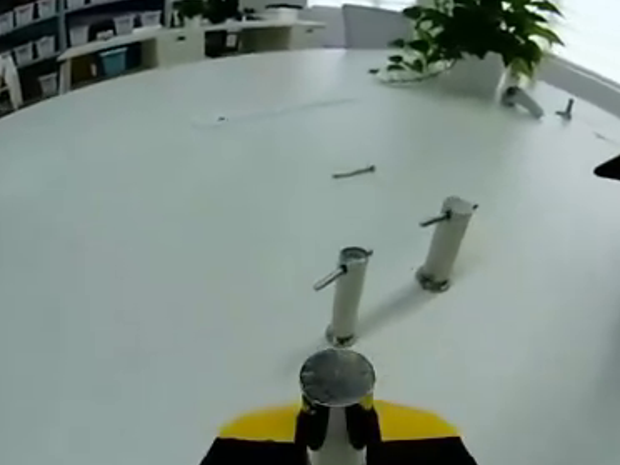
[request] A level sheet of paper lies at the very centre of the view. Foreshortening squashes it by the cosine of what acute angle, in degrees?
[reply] 53°
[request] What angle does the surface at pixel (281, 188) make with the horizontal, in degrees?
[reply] 0°
